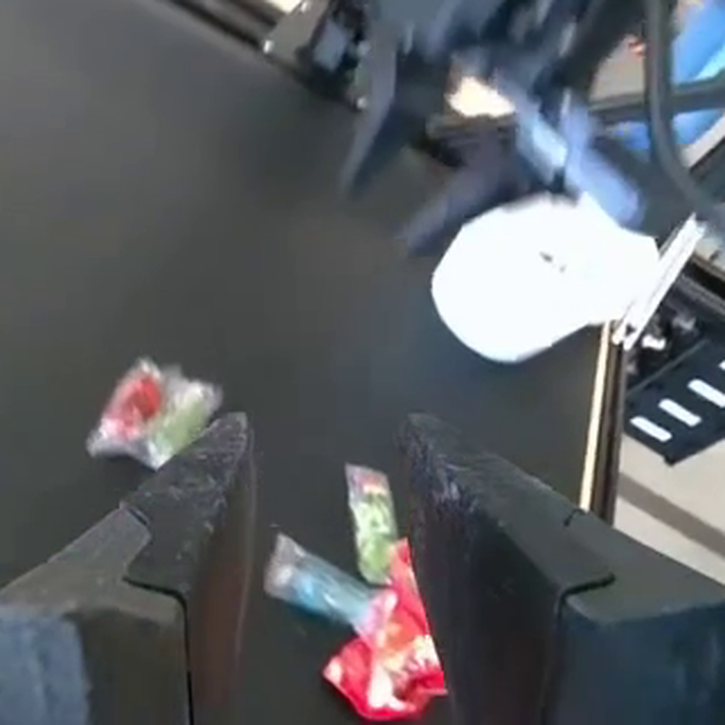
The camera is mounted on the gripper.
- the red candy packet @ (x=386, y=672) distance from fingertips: 34.9 centimeters
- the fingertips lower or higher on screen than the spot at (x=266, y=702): higher
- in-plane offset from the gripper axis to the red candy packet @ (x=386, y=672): 5.5 centimeters right; 26.6 centimeters down
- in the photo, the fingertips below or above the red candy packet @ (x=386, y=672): above
